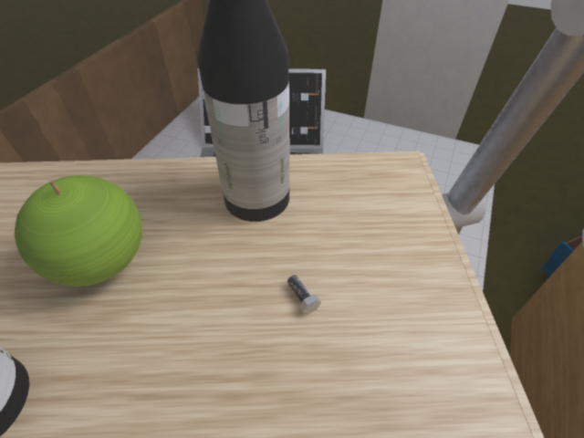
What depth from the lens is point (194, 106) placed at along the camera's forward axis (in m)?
1.23

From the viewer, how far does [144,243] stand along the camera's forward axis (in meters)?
0.29

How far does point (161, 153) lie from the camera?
107.5 centimetres

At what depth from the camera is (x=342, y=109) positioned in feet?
8.55

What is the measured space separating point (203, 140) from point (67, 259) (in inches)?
35.05

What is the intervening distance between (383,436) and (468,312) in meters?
0.10

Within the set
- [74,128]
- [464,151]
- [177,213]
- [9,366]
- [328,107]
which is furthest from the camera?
[328,107]

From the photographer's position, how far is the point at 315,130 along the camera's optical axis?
1054 millimetres

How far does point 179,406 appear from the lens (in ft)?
0.69

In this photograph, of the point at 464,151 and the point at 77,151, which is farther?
the point at 464,151

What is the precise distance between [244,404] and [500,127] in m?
0.46

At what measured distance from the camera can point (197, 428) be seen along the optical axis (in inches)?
8.06

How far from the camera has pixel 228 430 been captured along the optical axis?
8.04 inches

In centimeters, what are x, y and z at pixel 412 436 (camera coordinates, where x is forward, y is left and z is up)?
(20.2, -6.4, -11.4)

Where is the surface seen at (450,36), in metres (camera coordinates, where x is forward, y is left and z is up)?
(1.447, -0.597, 0.690)

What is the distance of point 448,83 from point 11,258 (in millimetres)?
1652

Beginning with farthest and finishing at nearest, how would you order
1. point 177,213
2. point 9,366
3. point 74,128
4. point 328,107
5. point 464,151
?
point 328,107 > point 464,151 > point 74,128 > point 177,213 > point 9,366

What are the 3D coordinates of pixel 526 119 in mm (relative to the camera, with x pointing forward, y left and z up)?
(460, -281, 120)

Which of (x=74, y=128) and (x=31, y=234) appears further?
(x=74, y=128)

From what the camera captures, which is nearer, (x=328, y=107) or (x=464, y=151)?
(x=464, y=151)

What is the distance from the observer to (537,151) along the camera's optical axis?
229.9 centimetres

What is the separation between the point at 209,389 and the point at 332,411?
7.0 centimetres

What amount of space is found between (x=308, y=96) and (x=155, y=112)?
0.44m
